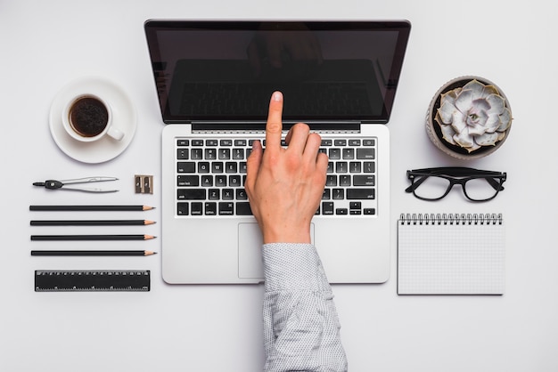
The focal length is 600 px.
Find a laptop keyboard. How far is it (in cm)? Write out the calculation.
Position in the image: (228, 176)
Opposite edges: (176, 176), (376, 176)
Size in pixels = 376 - 176 = 200 px
Physical size: about 27.1 cm
Distance from the camera = focal length * physical size / size in pixels = 600 * 27.1 / 200 = 81.3 cm
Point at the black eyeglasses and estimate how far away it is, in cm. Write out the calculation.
Position in the image: (453, 177)
Opposite edges: (411, 182), (503, 182)
Size in pixels = 503 - 411 = 92 px
Physical size: about 12.8 cm
Distance from the camera = focal length * physical size / size in pixels = 600 * 12.8 / 92 = 83.5 cm
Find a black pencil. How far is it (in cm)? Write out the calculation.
Position in the image: (93, 253)
Opposite edges: (31, 253), (156, 253)
Size in pixels = 156 - 31 = 125 px
Physical size: about 17.3 cm
Distance from the camera = focal length * physical size / size in pixels = 600 * 17.3 / 125 = 83.0 cm
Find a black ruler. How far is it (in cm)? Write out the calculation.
Position in the image: (92, 280)
Opposite edges: (35, 280), (150, 280)
Size in pixels = 150 - 35 = 115 px
Physical size: about 16.0 cm
Distance from the camera = focal length * physical size / size in pixels = 600 * 16.0 / 115 = 83.5 cm
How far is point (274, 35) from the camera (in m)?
0.730
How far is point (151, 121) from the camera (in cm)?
83.8
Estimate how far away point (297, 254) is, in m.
0.742
